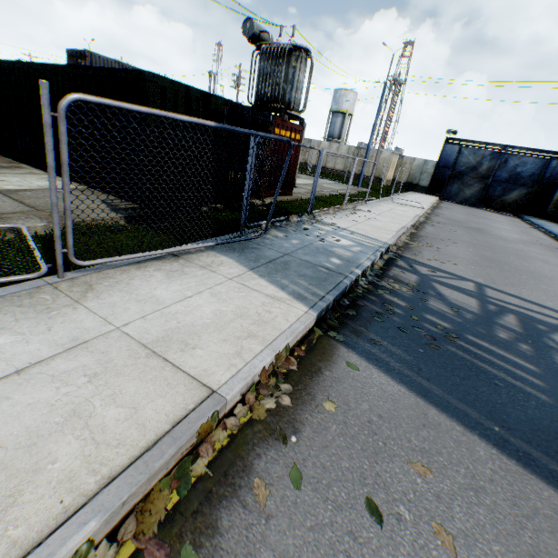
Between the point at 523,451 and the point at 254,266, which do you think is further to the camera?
the point at 254,266

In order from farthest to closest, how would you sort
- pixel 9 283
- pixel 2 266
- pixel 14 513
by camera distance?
1. pixel 2 266
2. pixel 9 283
3. pixel 14 513

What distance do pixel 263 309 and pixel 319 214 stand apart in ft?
23.7

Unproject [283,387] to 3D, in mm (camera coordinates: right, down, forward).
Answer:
(43, 1101, 2967)

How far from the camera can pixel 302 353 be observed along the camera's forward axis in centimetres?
351

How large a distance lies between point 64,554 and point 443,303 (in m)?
6.04

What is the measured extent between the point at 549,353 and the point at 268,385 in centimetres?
460

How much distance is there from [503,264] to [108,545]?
11.3m

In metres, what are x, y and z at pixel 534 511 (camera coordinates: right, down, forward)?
(1.97, 1.78, 2.24)

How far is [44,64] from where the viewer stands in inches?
317

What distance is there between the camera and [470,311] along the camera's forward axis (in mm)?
5495

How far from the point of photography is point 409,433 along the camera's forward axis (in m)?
2.71

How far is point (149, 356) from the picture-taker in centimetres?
277

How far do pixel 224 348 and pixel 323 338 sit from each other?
56.4 inches

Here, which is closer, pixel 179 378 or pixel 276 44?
pixel 179 378

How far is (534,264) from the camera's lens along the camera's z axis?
10078mm

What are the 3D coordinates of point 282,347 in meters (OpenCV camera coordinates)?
(0.04, 0.76, 3.25)

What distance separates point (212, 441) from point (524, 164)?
38346 mm

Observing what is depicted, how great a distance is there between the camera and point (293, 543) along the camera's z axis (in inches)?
71.8

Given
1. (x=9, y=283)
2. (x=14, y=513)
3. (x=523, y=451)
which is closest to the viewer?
(x=14, y=513)

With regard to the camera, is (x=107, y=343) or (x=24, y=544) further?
(x=107, y=343)

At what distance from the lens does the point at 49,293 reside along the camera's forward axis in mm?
3416

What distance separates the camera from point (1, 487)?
1671mm
